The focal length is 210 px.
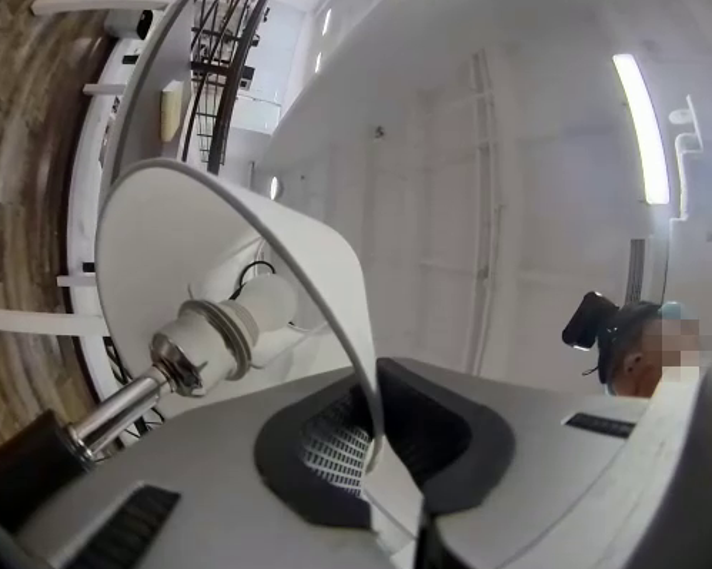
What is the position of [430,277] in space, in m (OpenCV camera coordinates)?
(0.948, -0.081, 2.668)

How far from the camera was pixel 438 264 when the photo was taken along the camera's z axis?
2.541 metres

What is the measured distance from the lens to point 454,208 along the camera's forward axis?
7.410 feet

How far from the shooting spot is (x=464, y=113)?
1.878 meters

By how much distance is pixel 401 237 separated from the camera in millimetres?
2976

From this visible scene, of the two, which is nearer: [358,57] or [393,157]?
[358,57]

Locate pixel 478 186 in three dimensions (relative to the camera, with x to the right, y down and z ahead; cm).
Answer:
(131.0, -102.2, 194.4)

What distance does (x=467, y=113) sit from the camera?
1852mm

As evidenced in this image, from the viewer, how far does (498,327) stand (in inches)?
78.31

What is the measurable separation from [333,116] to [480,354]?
4.053 metres

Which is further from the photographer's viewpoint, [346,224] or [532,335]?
[346,224]

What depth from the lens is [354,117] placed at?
2.887m

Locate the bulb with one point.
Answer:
(248, 313)

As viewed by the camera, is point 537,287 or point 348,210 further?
point 348,210

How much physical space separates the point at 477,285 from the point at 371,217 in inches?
79.19

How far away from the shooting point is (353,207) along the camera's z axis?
3.733 m

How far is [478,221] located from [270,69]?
219.67 inches

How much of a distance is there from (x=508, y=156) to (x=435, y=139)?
101.0 centimetres

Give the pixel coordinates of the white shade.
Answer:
(177, 230)
